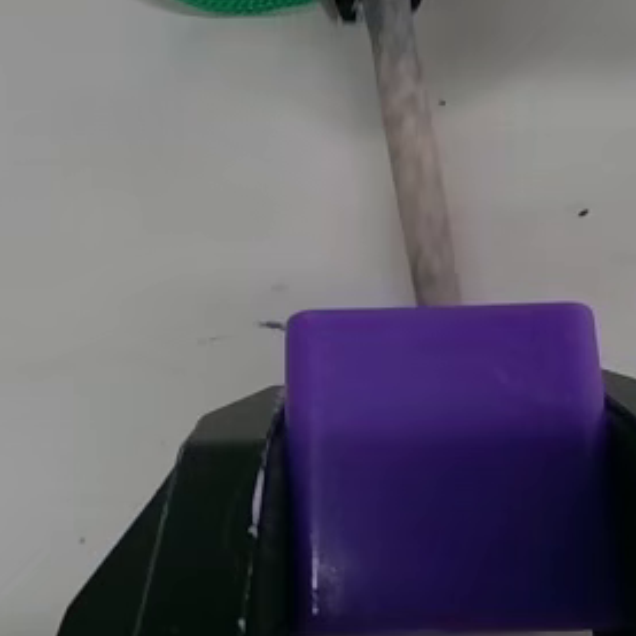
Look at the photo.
Q: depth from camera for the purple block
Report lengths in centimeters. Number only.
A: 7.8
Q: how wide the purple block is, in centimeters? Number only.
A: 2.8
